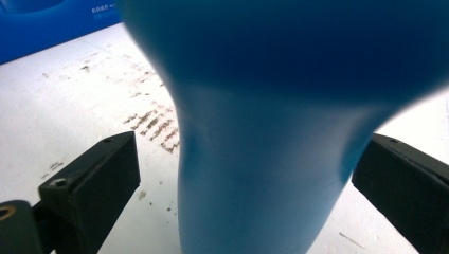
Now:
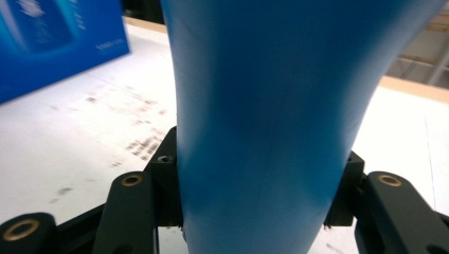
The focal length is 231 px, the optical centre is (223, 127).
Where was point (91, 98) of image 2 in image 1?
[85, 67]
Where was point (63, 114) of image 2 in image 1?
[54, 83]
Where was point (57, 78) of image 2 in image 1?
[48, 43]
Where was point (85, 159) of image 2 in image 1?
[78, 132]
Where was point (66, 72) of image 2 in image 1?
[57, 37]
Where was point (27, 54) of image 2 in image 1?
[11, 13]
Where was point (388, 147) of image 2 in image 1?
[406, 130]
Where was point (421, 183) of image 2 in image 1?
hidden
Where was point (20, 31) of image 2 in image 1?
out of view
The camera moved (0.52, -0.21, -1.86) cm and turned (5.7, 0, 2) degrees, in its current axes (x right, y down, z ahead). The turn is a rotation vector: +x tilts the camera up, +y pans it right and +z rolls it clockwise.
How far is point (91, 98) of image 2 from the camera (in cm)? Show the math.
Match in image 1: (85, 67)
Lens distortion: small
With the camera's turn undone = (85, 67) rotated by (-5.7, 0, -2) degrees = (86, 96)
Shift in x = 86 - 91 = -5 px, too small to triangulate
Estimated depth: about 29.4 cm
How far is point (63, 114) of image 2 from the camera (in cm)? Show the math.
Match in image 1: (54, 83)
Lens distortion: small
With the camera's turn undone = (54, 83) rotated by (-5.7, 0, -2) degrees = (55, 112)
Shift in x = 55 - 63 = -8 px, too small to triangulate
Estimated depth: about 26.7 cm
